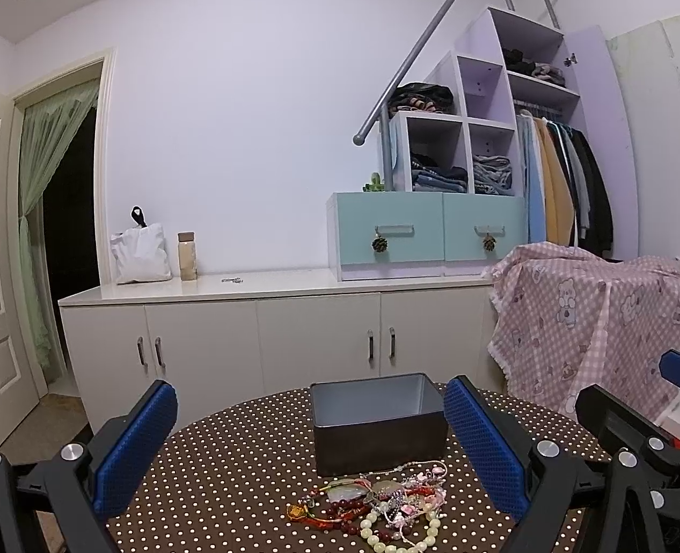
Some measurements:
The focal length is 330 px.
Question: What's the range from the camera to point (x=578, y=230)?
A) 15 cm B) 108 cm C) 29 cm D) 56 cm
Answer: B

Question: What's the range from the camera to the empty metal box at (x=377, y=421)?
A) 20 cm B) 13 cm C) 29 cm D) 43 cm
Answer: C

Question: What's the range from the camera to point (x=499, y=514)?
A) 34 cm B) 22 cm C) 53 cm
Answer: B

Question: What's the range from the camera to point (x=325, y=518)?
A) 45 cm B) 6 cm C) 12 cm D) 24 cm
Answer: D

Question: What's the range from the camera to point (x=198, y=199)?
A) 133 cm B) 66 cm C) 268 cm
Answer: A

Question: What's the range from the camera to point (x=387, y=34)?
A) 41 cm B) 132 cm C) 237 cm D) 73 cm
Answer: B

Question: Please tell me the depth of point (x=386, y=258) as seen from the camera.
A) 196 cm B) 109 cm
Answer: B

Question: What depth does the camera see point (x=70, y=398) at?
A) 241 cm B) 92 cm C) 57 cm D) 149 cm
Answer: D

